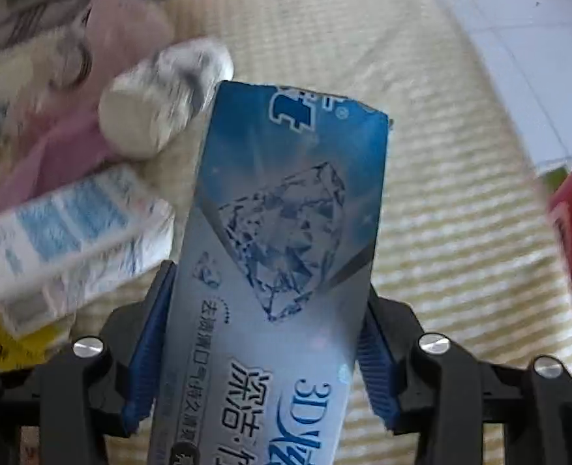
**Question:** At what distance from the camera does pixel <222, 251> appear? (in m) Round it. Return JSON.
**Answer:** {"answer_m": 0.10}

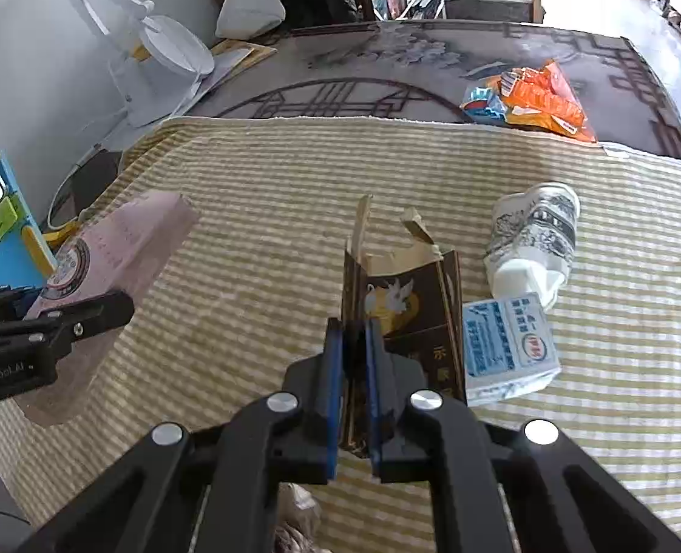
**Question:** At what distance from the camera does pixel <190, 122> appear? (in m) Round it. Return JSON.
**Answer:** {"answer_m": 0.47}

